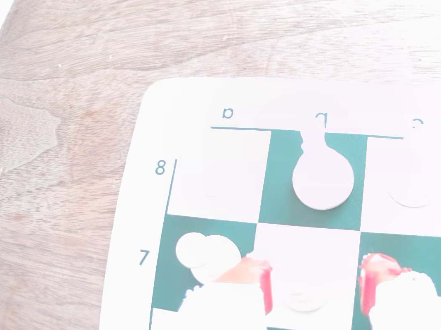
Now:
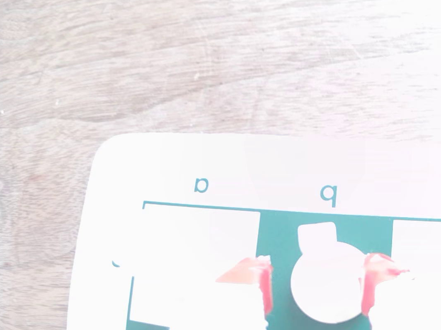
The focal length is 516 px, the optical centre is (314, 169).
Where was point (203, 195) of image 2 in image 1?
[229, 120]
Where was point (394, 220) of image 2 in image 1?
[368, 137]
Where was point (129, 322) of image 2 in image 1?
[167, 216]
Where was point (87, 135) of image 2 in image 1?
[137, 81]
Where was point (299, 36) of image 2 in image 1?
[302, 10]
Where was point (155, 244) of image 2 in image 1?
[191, 156]
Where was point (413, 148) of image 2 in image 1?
[383, 88]
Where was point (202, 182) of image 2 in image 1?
[228, 111]
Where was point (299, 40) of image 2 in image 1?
[302, 13]
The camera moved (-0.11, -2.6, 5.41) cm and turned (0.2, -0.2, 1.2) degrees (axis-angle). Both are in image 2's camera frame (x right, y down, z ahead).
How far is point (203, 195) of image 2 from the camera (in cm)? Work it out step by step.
In image 1: (229, 120)
Lens distortion: small
Without the rotation = (229, 120) rotated by (-0.2, 0.2, -1.2) degrees = (230, 124)
Disparity in y = 124 - 195 = -71 px
Pixels from centre = 124 - 169 = -45 px
Depth = (focal length * move down - pixels from centre * move ahead) / disparity = (516 * (-2.6) - (-45) * 5.41) / (-71) = (-1341.6 - (-243.45)) / (-71) = -1098.15 / (-71) = 15.5 cm
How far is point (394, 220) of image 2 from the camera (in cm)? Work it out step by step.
In image 1: (368, 137)
Lens distortion: small
Without the rotation = (368, 137) rotated by (-0.2, 0.2, -1.2) degrees = (369, 138)
Disparity in y = 138 - 220 = -82 px
Pixels from centre = 138 - 169 = -31 px
Depth = (focal length * move down - pixels from centre * move ahead) / disparity = (516 * (-2.6) - (-31) * 5.41) / (-82) = (-1341.6 - (-167.71)) / (-82) = -1173.89 / (-82) = 14.3 cm
